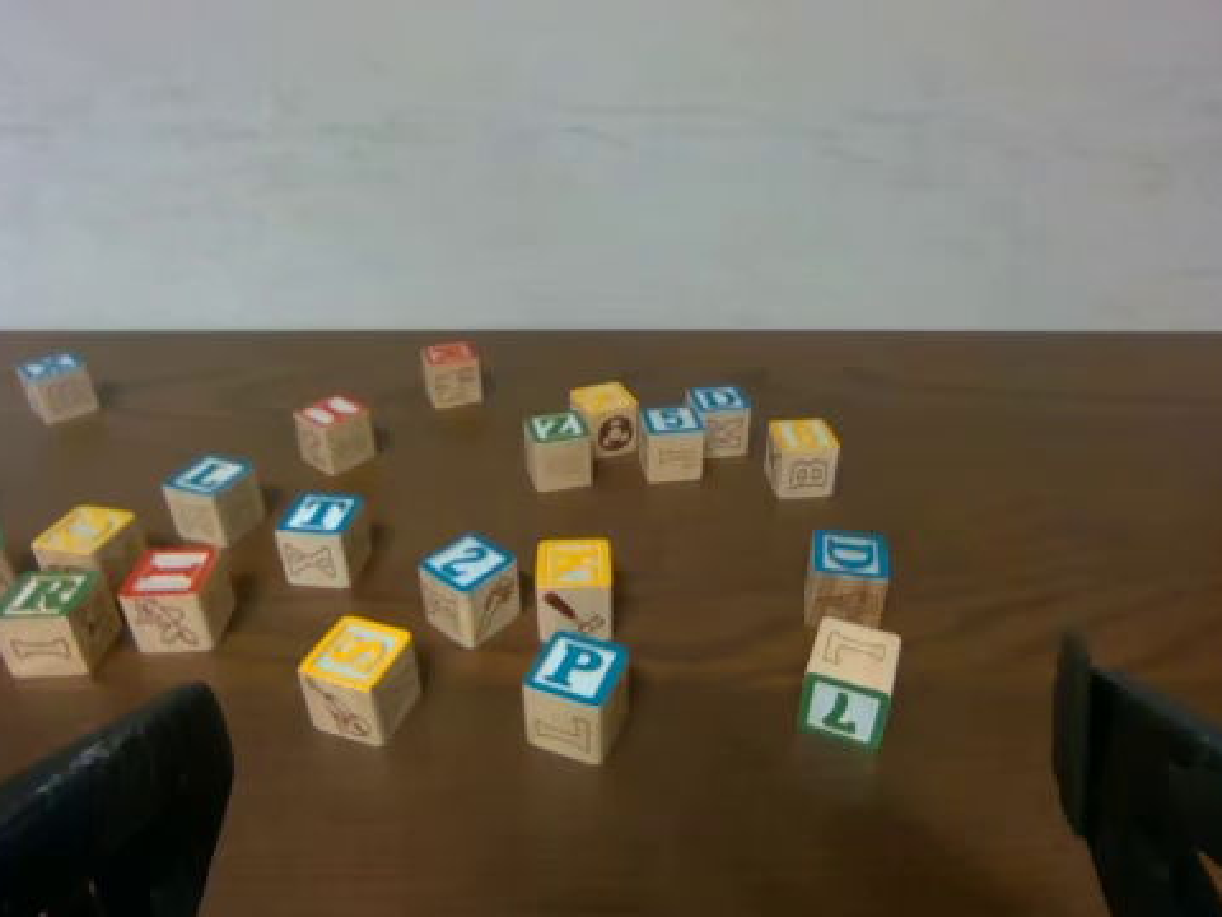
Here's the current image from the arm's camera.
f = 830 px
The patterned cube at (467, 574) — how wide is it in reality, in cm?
Approx. 4.4 centimetres.
